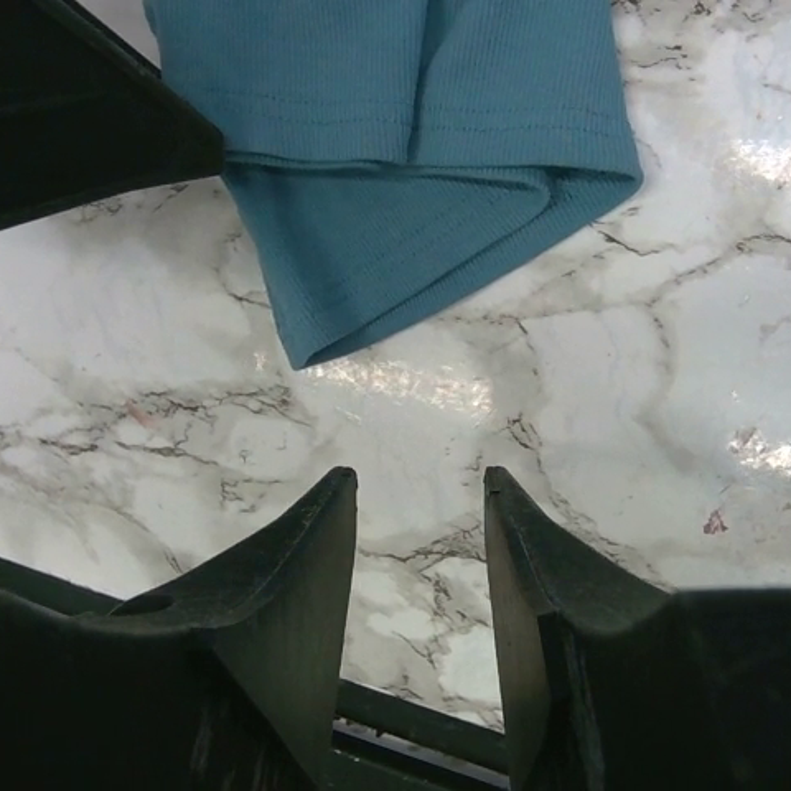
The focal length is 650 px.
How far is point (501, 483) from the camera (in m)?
0.13
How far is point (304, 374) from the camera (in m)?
0.23
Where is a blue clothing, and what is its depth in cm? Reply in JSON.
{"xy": [419, 144], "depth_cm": 18.8}
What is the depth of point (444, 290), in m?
0.21
